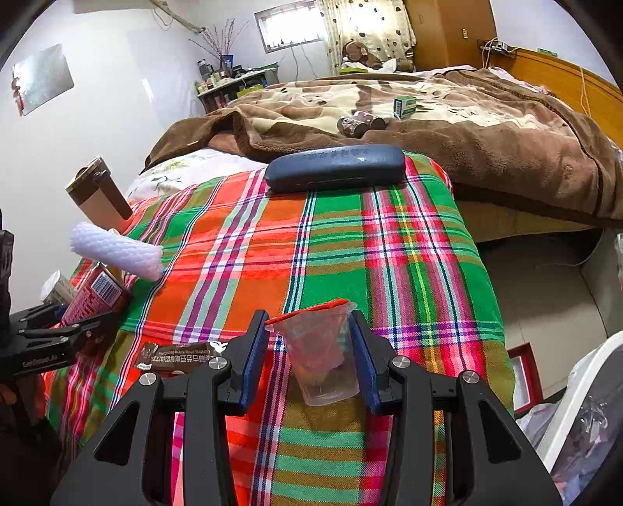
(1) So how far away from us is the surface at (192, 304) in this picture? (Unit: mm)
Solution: 171
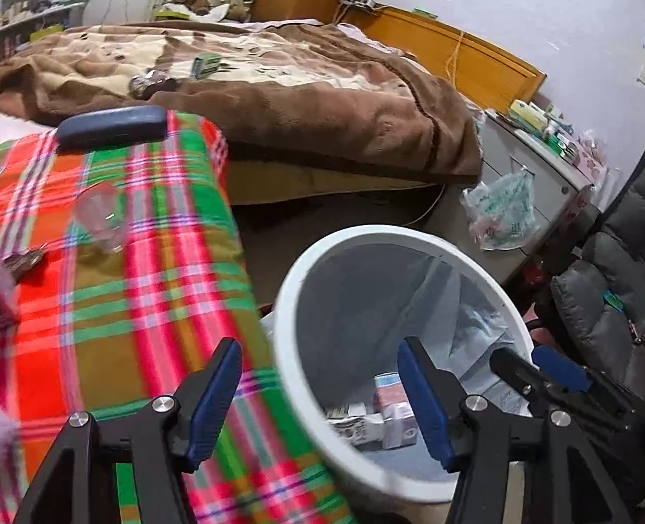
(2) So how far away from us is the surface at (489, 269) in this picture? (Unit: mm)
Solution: 949
